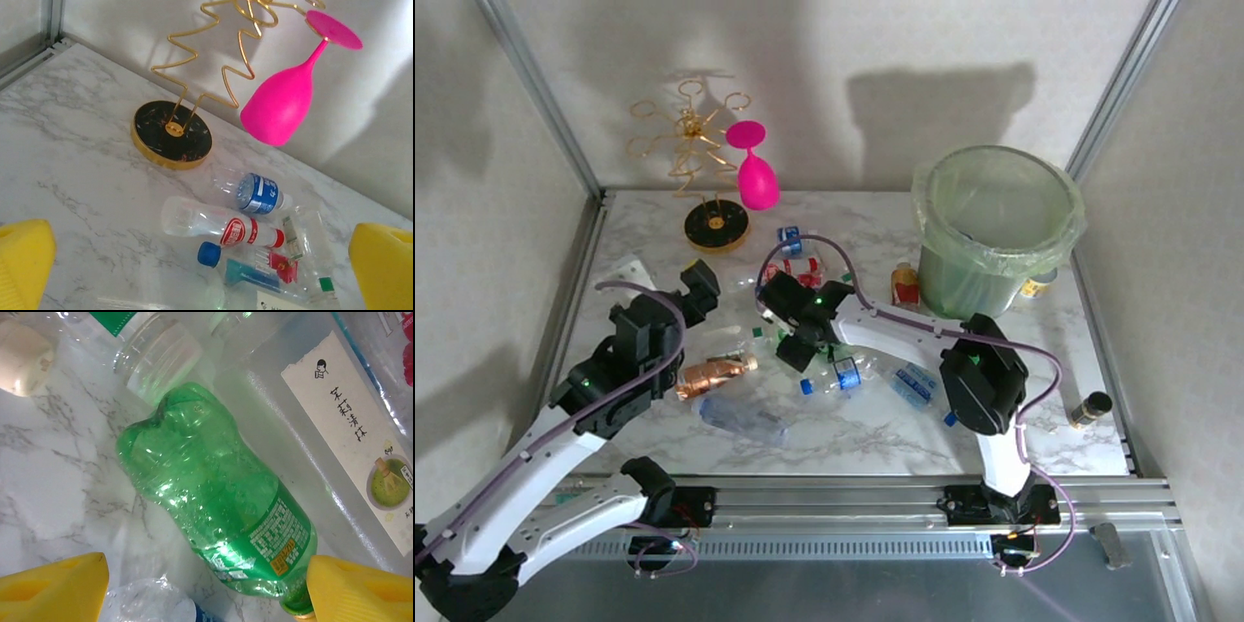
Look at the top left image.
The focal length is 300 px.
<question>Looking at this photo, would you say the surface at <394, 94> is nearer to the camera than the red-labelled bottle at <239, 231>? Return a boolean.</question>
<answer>false</answer>
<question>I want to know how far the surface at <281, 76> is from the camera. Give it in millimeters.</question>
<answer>The surface at <281, 76> sits about 391 mm away.</answer>
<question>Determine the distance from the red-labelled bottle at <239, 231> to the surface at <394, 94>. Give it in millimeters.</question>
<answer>It's about 397 mm.</answer>
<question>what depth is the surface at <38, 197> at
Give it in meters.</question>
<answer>Looks like 0.388 m.</answer>
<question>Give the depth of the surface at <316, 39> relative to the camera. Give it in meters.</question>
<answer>Close to 0.522 m.</answer>
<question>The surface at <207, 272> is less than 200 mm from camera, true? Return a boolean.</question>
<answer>false</answer>
